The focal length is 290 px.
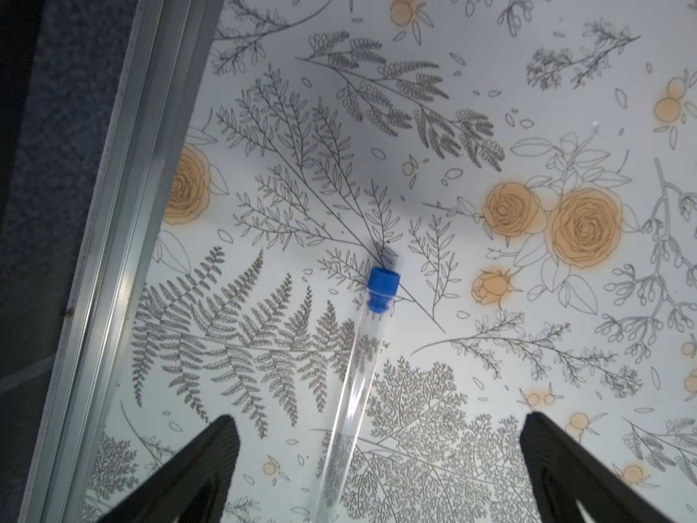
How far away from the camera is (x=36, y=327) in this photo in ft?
0.678

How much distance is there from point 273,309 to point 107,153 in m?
0.149

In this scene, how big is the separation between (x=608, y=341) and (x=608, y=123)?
0.108 m

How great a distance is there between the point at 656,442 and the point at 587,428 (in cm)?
4.3

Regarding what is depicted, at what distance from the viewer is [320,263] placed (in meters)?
0.159

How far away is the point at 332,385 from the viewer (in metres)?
0.168

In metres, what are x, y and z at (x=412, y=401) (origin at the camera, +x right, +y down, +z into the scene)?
(0.037, 0.074, 0.164)

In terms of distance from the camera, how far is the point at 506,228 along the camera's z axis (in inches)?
5.76

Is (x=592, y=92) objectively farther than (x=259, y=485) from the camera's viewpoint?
No

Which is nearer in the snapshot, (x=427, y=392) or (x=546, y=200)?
(x=546, y=200)

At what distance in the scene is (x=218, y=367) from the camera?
0.565 ft

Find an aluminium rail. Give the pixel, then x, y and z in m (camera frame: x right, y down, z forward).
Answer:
[103,272], at (-0.161, 0.007, 0.213)

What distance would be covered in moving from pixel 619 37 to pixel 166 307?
0.263m

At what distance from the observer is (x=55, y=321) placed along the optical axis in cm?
21.5

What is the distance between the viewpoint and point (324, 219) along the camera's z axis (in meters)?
0.155

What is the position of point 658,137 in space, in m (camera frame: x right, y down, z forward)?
(0.156, -0.058, 0.132)

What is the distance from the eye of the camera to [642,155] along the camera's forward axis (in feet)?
0.440
